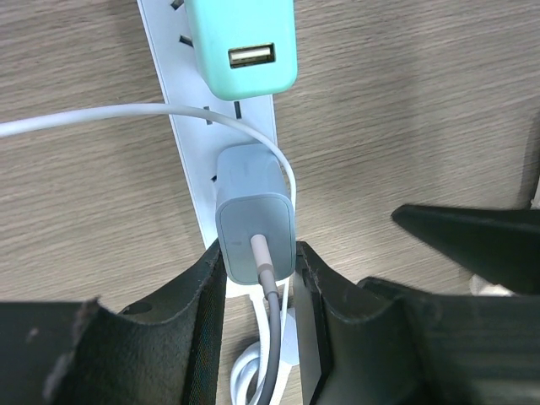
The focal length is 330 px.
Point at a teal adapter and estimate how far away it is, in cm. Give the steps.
Pixel: (245, 38)
Edge pixels: (195, 51), (295, 45)
Size in pixels = sqrt((295 - 195)**2 + (51 - 45)**2) = 100 px
Real size ~ 3.0 cm
Depth = focal length * real size / size in pixels = 330 * 3.0 / 100 = 9.9 cm
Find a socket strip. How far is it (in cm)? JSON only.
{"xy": [201, 141], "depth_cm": 14.3}
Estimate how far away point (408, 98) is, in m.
0.196
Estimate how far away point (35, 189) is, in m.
0.173
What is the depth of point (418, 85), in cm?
19.4
